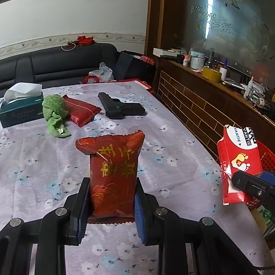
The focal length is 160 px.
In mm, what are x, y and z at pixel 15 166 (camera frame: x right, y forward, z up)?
(-242, 234, -59)

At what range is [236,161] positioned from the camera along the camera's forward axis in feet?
0.494

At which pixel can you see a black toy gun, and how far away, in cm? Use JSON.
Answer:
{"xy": [119, 107], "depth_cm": 43.3}

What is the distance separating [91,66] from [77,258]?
1.416 meters

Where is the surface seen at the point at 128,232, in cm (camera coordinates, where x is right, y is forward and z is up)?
(-0.8, 19.1, -13.5)

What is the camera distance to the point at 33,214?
17.5cm

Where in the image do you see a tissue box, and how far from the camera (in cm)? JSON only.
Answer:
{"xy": [21, 110], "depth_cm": 32.7}

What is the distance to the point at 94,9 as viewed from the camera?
1.131 meters

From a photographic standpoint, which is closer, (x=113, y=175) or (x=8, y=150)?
(x=113, y=175)

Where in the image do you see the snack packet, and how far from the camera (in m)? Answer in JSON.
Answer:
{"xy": [113, 172], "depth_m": 0.093}

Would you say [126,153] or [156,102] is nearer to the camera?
[126,153]

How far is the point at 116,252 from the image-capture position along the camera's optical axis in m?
0.164

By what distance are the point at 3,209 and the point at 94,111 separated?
1.063ft

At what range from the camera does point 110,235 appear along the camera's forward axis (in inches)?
7.18

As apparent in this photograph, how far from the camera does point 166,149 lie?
35.1cm

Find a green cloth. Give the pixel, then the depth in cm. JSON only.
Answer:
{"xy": [54, 113], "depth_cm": 34.1}

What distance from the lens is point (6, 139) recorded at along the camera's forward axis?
0.286 meters

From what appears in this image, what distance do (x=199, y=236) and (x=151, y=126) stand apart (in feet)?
1.201

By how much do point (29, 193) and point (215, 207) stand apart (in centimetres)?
33.0

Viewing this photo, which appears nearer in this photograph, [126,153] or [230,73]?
[126,153]

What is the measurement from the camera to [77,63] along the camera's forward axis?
1.193 metres
